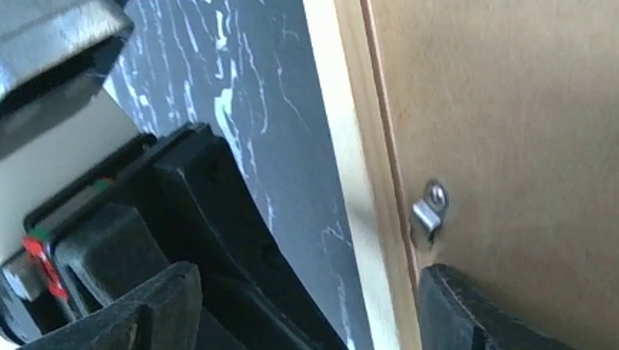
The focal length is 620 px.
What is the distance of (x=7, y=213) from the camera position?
160mm

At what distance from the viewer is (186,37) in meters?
0.303

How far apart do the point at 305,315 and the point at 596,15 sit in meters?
0.129

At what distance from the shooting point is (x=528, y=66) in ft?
0.339

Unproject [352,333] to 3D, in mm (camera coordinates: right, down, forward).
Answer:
(16, 60, 233)

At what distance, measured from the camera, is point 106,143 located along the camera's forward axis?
0.183 metres

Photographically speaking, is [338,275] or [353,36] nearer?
[353,36]

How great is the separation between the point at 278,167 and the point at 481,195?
0.445ft

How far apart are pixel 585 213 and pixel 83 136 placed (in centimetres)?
13.3

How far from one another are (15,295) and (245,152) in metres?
0.127

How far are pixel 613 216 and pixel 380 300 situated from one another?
7.6 centimetres

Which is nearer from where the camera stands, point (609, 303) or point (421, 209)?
point (609, 303)

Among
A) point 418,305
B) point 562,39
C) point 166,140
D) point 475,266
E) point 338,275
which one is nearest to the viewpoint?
point 562,39

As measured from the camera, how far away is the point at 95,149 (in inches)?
7.08

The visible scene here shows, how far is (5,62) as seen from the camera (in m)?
0.127

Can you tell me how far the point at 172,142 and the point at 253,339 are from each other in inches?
2.54

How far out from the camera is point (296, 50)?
20.5cm

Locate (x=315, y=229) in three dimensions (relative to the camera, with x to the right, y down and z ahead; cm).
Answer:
(0.2, 2.1, 23.5)

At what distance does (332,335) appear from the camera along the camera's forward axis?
7.53 inches

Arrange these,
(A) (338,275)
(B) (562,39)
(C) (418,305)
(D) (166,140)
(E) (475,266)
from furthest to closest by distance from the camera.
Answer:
(A) (338,275)
(D) (166,140)
(C) (418,305)
(E) (475,266)
(B) (562,39)

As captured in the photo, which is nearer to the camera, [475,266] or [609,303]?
[609,303]

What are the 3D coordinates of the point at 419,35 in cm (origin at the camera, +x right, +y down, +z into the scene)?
(2.2, -2.8, 12.4)

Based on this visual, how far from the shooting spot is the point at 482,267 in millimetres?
129
